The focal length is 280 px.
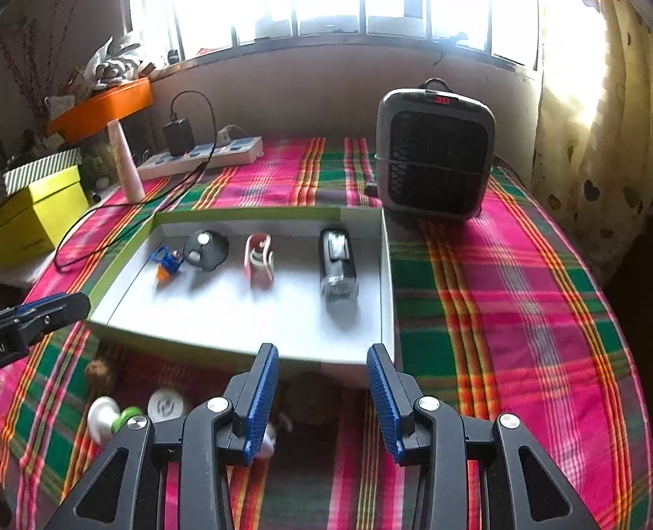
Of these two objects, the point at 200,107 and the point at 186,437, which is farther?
the point at 200,107

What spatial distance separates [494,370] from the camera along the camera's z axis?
0.156 m

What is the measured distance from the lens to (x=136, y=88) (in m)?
0.413

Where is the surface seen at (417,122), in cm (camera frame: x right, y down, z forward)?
(8.3, -13.0, 21.9)

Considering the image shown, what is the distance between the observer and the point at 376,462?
12.3 cm

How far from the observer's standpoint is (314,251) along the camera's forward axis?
248mm

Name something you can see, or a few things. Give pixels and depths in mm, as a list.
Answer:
- grey space heater [435,155]: 231 mm
- brown walnut [99,370]: 135 mm
- pink clip [259,257]: 223 mm
- black cylinder [338,265]: 205 mm

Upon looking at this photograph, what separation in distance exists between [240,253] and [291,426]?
166 millimetres

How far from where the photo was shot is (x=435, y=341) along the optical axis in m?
0.178

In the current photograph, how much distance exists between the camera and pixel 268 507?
10.3 centimetres

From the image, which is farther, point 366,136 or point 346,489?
point 366,136

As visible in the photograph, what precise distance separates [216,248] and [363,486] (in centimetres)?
21.9

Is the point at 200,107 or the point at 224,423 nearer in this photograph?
the point at 224,423

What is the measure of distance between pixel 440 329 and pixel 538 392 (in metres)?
0.092

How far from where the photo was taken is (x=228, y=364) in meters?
0.153

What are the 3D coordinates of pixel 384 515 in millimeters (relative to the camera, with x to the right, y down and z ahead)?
(32, 130, 98)

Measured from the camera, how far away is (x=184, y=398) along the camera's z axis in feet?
0.495

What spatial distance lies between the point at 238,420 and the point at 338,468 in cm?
9.0
